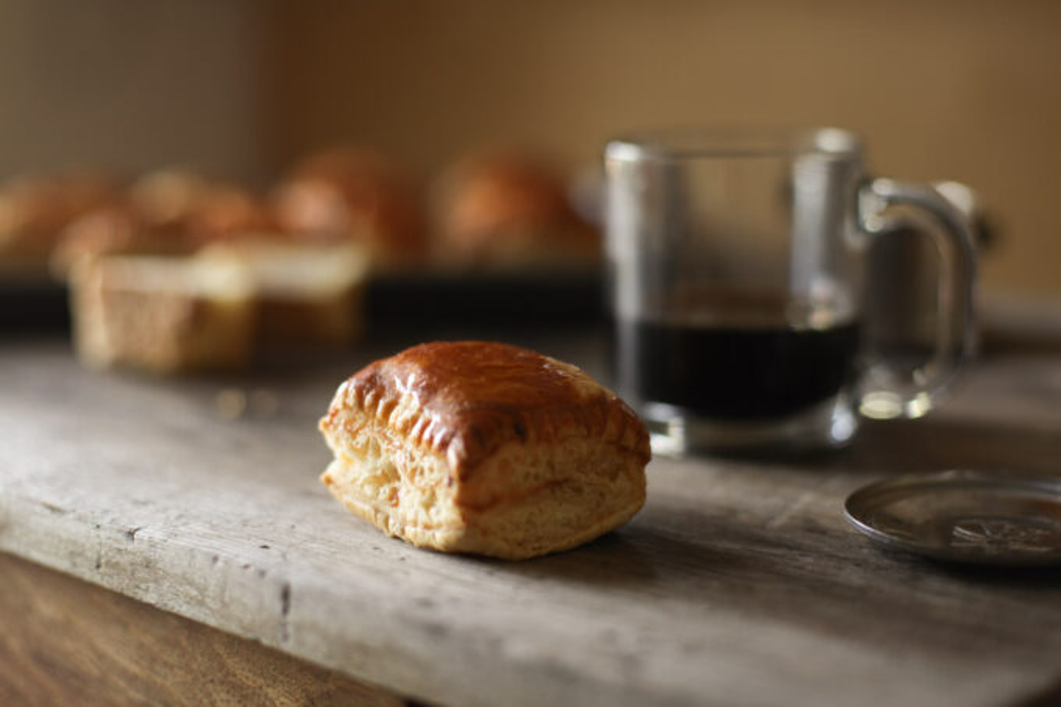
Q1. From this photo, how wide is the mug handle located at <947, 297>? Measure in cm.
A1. 4.1 cm

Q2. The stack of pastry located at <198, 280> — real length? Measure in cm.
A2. 13.1 cm

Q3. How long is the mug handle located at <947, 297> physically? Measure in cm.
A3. 7.2 cm

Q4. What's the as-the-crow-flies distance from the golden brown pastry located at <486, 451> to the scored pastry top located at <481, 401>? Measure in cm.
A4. 1.5 cm

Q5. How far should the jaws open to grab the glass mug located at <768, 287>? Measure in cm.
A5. 12.0 cm

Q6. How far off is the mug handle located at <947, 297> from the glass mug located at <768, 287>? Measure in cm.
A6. 5.6 cm

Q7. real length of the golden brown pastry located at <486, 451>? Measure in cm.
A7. 8.3 cm

